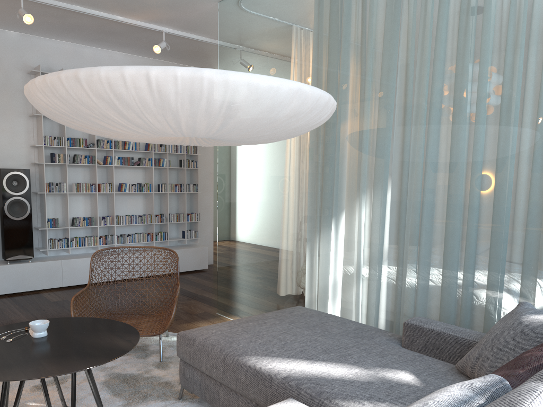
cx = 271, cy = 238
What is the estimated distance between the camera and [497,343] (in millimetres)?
1879

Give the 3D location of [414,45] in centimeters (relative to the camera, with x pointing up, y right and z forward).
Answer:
(110, 81, 266)

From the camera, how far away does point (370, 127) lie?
2.93 meters

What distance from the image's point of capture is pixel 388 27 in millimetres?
2780

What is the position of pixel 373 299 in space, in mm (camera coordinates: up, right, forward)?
(-387, 653, 3000)

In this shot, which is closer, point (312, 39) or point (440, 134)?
point (440, 134)

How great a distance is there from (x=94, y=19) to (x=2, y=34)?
118 centimetres

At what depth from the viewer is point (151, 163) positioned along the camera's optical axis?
5.98 meters

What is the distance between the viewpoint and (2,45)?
4.97 meters

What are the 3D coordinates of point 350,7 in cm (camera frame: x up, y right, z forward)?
(147, 50, 298)

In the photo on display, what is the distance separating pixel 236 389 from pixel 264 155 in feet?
6.74

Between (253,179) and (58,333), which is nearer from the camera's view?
(58,333)

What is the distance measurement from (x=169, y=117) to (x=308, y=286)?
194cm

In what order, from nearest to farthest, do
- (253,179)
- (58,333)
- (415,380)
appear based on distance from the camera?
(415,380) < (58,333) < (253,179)

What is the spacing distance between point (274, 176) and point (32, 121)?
10.6ft

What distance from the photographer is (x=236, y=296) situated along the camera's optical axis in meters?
4.16

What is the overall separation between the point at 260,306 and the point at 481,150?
2.15 m

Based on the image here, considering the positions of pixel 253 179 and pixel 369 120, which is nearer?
pixel 369 120

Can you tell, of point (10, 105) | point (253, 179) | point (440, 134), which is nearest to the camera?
point (440, 134)

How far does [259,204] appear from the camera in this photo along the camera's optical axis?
383 centimetres

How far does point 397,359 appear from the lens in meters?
2.19

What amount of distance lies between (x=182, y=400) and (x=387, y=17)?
99.7 inches

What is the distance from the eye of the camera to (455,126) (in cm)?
250
